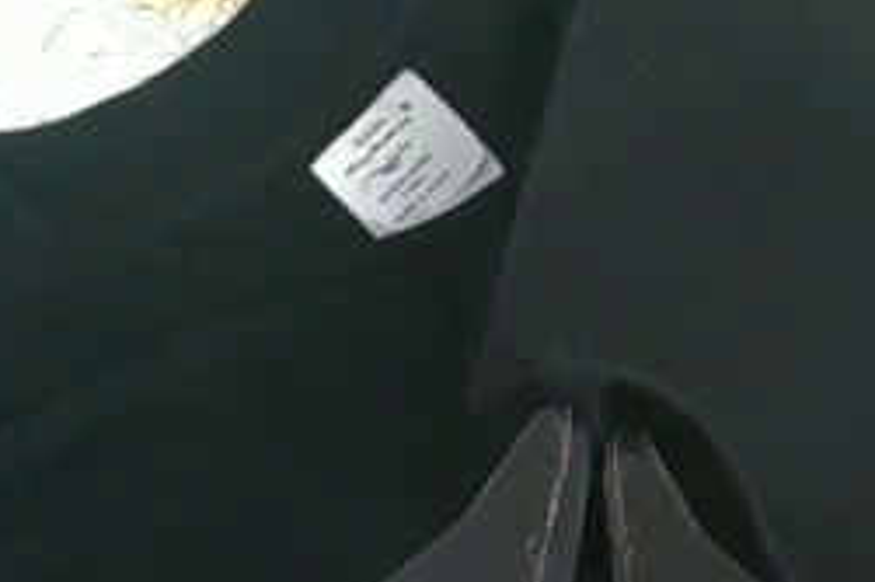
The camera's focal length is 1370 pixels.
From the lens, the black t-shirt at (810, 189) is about 29.0 cm away.
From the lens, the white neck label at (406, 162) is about 28.6 cm away.
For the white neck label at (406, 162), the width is 3.0 cm.
